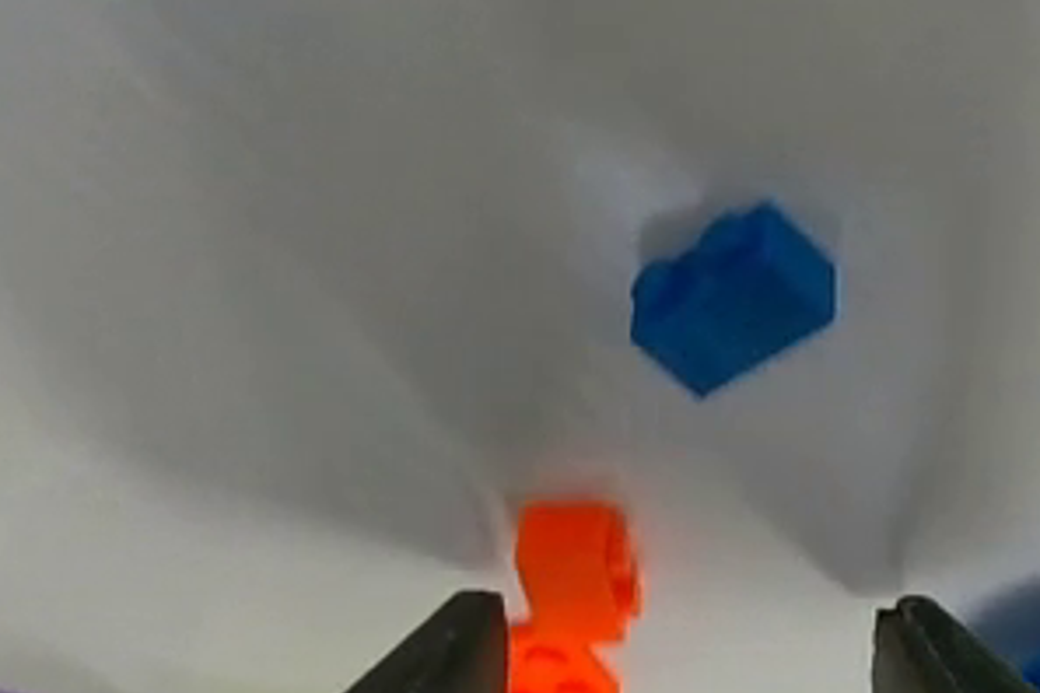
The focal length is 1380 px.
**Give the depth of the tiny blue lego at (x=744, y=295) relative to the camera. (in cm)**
roughly 11.7 centimetres

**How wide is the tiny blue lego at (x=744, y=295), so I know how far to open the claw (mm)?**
roughly 12 millimetres

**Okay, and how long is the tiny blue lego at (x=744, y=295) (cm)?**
roughly 1.7 centimetres

